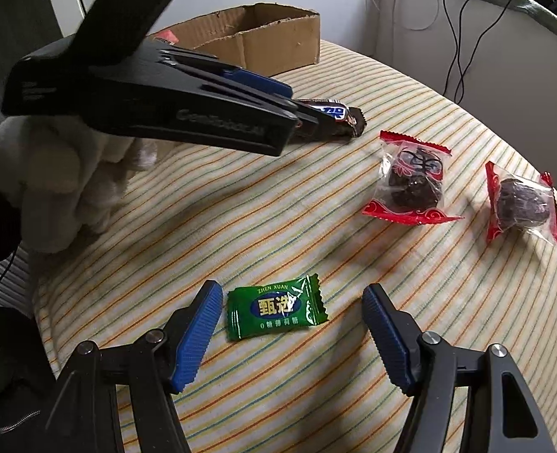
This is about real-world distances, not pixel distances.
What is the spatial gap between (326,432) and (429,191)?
13.1 centimetres

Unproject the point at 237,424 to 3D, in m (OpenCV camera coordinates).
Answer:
(-0.020, 0.091, 0.090)

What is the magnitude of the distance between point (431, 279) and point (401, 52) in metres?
0.63

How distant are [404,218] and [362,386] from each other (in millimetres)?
84

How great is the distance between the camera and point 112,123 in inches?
2.57

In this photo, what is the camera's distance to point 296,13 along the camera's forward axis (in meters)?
0.23

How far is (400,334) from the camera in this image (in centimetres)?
7.4

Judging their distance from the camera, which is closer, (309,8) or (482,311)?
(482,311)

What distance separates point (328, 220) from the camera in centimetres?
14.5

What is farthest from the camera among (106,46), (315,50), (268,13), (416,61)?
(416,61)

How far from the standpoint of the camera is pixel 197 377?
0.10m

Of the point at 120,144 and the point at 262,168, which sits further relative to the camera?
the point at 262,168

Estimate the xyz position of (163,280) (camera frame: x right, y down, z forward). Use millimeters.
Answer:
(-65, 31, 131)

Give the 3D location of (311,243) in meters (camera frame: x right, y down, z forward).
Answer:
(0.018, 0.009, 0.138)

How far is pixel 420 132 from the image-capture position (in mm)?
180

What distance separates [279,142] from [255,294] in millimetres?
69

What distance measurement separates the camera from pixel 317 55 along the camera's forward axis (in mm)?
249

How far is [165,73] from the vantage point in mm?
76

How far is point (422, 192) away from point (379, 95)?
0.14 m

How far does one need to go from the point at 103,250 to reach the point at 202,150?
105 mm

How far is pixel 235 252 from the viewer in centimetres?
13.7

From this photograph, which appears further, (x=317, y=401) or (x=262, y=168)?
(x=262, y=168)

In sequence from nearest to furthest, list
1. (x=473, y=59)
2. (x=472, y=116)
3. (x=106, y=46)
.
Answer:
(x=106, y=46)
(x=472, y=116)
(x=473, y=59)
